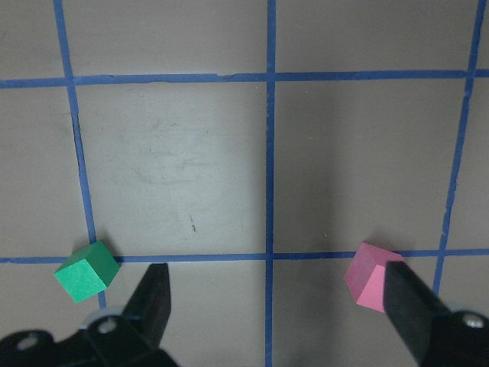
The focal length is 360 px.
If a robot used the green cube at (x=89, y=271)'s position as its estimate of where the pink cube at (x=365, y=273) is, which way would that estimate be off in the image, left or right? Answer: left
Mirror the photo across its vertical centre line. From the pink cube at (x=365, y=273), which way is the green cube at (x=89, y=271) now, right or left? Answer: right
